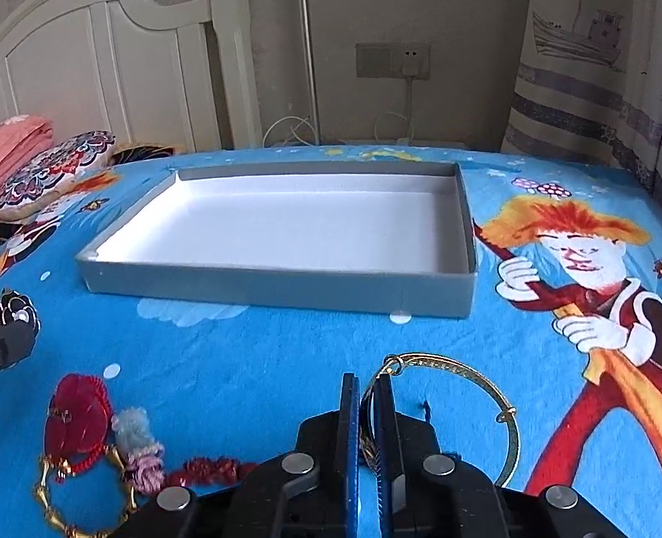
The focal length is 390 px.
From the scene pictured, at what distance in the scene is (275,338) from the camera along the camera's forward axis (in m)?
0.226

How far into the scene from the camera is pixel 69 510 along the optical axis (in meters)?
0.138

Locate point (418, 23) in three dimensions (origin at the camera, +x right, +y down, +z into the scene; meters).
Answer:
(0.192, -0.578, 0.777)

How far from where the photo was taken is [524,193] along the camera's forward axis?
34.4 centimetres

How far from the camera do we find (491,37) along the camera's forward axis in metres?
0.749

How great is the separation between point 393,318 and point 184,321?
13.5 cm

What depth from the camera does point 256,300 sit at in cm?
24.6

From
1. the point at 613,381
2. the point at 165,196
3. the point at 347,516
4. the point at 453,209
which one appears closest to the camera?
the point at 347,516

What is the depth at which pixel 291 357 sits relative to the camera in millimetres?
213

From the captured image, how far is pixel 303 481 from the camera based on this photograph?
68 mm

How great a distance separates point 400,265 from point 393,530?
218 mm

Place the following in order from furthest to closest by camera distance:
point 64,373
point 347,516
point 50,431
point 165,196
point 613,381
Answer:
point 165,196
point 64,373
point 613,381
point 50,431
point 347,516

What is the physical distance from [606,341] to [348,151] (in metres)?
0.353

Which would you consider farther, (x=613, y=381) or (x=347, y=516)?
(x=613, y=381)

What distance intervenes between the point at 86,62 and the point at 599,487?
56.53 inches

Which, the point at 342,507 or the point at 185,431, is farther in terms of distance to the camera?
the point at 185,431

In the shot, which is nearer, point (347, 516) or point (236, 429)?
point (347, 516)

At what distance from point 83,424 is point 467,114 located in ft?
3.165

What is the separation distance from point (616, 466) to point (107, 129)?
54.75 inches

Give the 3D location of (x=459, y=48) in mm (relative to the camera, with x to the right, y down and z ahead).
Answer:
(290, -525, 786)

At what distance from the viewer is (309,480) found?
69mm

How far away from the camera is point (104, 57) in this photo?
3.043ft

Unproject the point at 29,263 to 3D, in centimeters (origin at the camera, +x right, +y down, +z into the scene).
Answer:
(-34.4, -1.2, 35.0)
